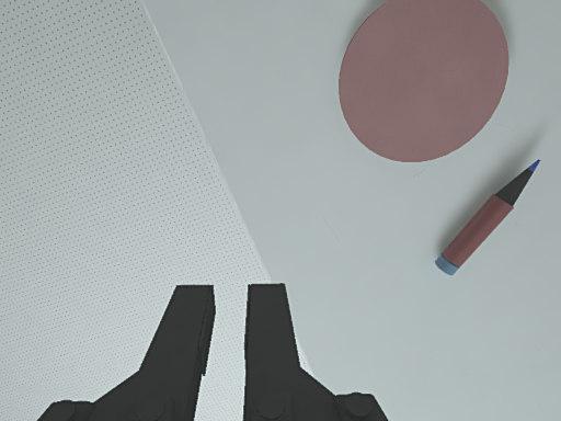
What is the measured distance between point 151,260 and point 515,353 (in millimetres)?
978

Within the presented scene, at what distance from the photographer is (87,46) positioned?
86.1 cm

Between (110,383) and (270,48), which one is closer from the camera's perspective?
(270,48)

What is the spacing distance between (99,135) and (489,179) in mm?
937

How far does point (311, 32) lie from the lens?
204 mm

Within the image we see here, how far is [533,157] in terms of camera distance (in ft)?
0.76

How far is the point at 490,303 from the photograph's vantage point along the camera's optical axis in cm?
27.6

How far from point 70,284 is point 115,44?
713 millimetres

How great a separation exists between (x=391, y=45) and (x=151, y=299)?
3.666 feet

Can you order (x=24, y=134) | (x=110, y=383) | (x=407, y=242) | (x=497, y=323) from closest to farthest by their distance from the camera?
(x=407, y=242) < (x=497, y=323) < (x=24, y=134) < (x=110, y=383)

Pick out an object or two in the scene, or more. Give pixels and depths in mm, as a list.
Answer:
- coaster (423,77): 209 mm
- marker (483,223): 235 mm

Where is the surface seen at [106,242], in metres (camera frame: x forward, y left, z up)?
(1.075, 0.497, -0.092)

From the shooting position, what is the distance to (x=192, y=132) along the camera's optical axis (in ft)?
3.08

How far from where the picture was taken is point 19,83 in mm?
898

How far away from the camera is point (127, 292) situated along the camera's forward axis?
3.757 feet

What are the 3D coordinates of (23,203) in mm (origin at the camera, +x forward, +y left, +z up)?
(1028, 703, 19)

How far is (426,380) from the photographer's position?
1.015 ft

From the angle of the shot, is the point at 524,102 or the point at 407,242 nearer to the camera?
the point at 524,102
